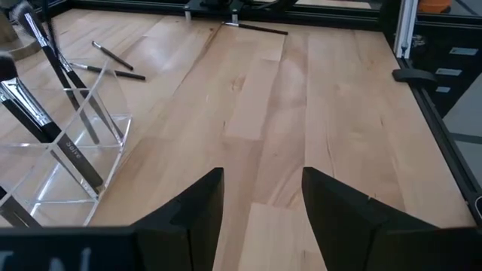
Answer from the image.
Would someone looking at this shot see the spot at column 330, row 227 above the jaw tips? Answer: no
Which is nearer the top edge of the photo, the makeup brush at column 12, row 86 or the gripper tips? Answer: the makeup brush at column 12, row 86
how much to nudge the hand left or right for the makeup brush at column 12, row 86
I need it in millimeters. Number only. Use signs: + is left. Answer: 203
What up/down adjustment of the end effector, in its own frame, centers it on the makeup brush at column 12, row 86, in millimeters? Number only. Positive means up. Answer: 27
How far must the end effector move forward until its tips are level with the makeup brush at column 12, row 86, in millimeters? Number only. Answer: 107
